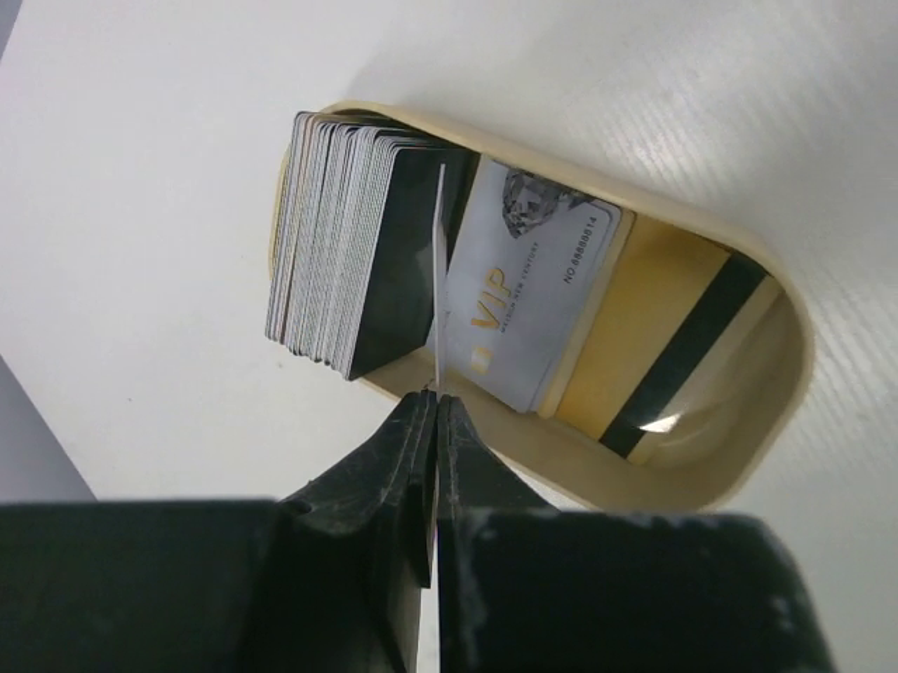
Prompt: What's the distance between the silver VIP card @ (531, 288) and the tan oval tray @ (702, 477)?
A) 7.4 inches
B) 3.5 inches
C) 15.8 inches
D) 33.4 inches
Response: B

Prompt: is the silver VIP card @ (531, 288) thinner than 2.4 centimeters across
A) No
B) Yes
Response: A

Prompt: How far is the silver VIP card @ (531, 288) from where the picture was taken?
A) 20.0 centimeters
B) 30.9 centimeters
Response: A

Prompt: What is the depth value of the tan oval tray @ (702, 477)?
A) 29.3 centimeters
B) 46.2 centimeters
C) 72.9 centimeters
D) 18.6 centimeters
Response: D

